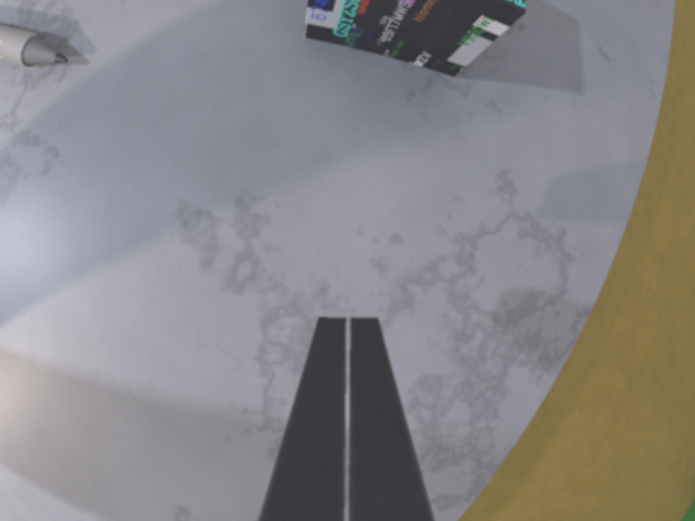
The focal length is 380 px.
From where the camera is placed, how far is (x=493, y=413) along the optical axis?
19.1 centimetres

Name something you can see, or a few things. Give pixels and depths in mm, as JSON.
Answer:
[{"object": "box", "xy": [415, 8], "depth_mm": 128}, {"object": "marker", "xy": [3, 42], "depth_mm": 118}]

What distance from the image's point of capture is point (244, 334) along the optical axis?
16.6 centimetres

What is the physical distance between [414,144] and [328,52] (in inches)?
2.49

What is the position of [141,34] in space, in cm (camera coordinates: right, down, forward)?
(-10.6, -11.6, 15.1)

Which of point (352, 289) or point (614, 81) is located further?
point (614, 81)

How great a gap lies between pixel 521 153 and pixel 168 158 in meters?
0.182

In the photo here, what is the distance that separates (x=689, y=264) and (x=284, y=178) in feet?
5.883

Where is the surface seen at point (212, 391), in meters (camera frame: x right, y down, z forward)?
(-0.064, 0.062, 0.164)

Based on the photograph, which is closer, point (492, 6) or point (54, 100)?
point (492, 6)

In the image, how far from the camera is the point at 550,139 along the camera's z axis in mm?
192

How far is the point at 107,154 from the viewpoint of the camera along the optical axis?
5.96 inches

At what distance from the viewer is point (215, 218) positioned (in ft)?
0.532

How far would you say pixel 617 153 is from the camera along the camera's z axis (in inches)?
7.98

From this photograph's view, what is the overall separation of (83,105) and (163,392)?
0.489ft

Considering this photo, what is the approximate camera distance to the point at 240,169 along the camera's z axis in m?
0.163

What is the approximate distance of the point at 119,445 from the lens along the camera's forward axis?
15.6 centimetres

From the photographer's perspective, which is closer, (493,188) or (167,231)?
(167,231)
